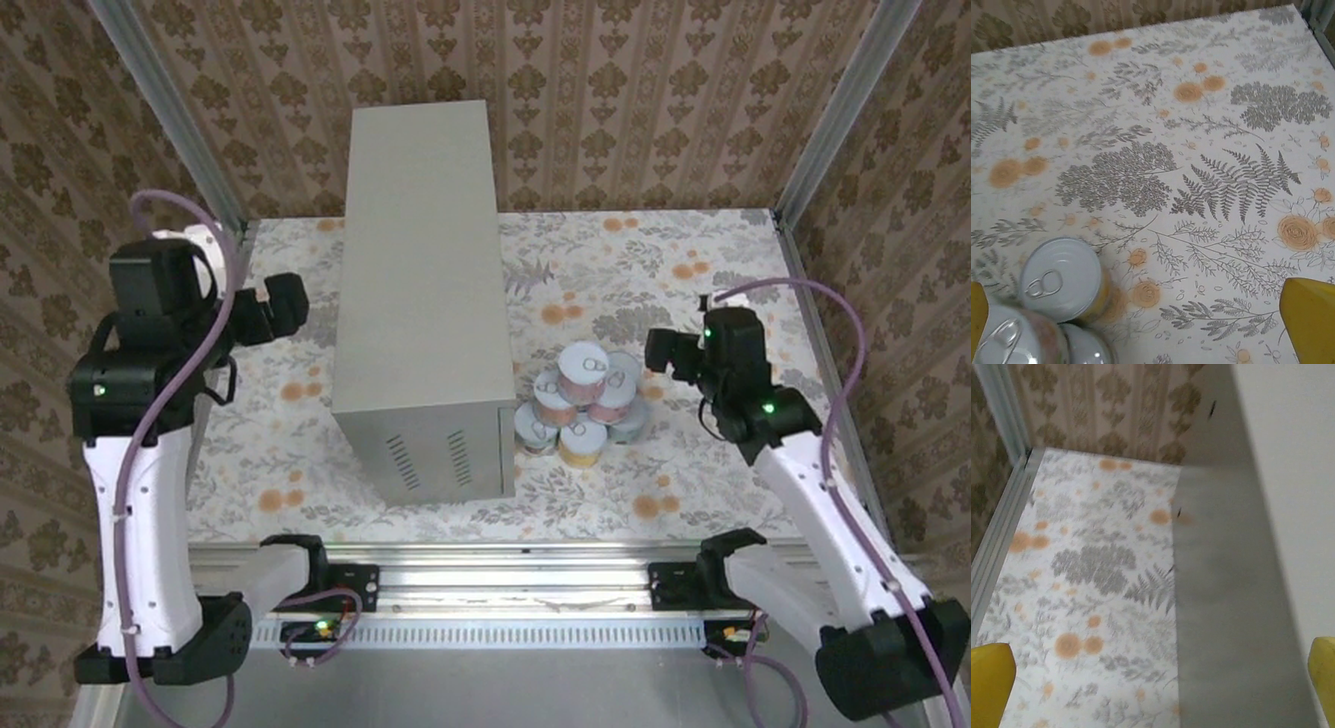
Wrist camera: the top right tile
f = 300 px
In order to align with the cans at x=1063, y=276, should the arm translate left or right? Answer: Left, no doubt.
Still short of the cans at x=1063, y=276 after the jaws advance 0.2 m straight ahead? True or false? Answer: false
